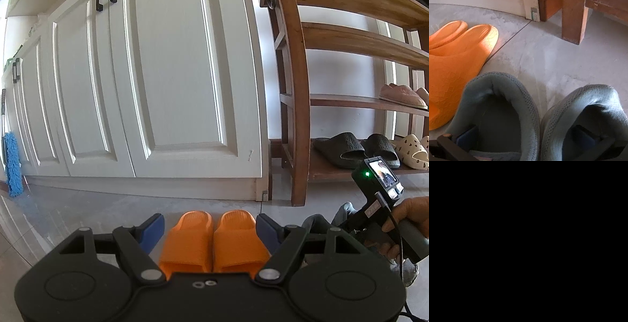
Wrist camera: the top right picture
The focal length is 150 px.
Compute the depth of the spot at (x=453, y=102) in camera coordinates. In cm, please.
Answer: ~20.4 centimeters.
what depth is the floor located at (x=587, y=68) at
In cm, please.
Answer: ~22.7 centimeters.
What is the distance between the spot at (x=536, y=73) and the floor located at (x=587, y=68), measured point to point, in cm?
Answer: ~8.5 centimeters.
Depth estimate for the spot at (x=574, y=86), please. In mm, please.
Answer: ~212 millimeters.
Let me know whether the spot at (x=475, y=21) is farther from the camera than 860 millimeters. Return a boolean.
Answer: False
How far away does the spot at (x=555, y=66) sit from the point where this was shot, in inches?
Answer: ~9.4 inches.
